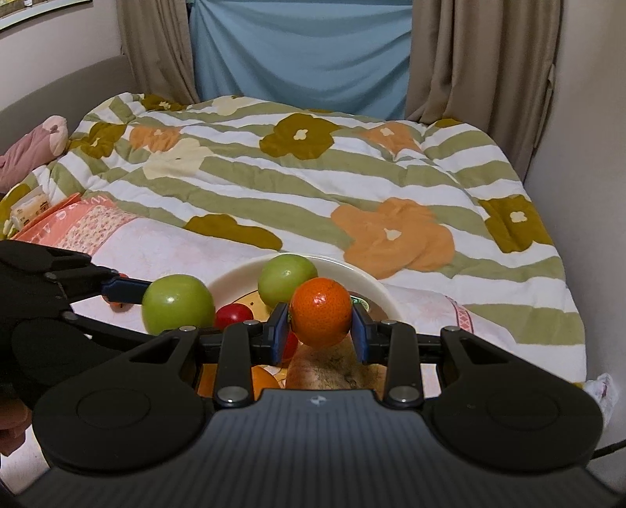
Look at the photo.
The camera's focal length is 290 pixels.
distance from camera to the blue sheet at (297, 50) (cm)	119.4
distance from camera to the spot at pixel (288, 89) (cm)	133.3
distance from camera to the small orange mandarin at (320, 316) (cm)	13.0
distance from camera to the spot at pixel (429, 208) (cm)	66.3
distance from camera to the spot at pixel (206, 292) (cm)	18.7
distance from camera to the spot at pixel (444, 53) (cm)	80.6
